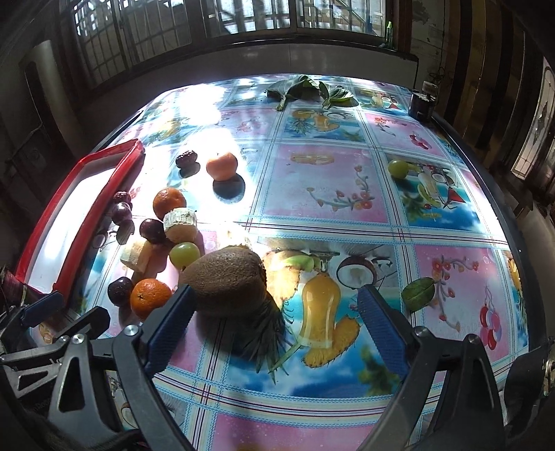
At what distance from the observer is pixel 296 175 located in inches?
9.23

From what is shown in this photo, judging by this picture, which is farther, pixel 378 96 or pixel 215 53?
pixel 215 53

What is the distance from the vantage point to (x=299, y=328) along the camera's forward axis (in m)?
0.137

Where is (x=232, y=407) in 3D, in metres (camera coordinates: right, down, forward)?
(-0.028, 0.117, 0.101)

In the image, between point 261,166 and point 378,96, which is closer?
point 261,166

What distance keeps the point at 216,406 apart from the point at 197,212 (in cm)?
17.9

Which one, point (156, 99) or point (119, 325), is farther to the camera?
point (156, 99)

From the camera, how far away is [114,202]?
0.733 feet

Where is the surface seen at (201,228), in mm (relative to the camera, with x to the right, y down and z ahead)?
(-71, 0, 199)

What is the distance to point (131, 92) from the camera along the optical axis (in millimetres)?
1078

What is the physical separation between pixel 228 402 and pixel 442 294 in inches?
7.34

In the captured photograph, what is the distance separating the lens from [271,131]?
30.2 cm

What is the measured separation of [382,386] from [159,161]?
14.89 inches

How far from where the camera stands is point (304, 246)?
7.02 inches

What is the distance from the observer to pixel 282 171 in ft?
0.787

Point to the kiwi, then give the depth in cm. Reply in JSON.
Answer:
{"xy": [225, 281], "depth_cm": 12.4}

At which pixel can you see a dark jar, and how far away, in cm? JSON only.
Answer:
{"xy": [420, 104], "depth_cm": 30.8}

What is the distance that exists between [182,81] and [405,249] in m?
1.536

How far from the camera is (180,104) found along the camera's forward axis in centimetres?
45.3
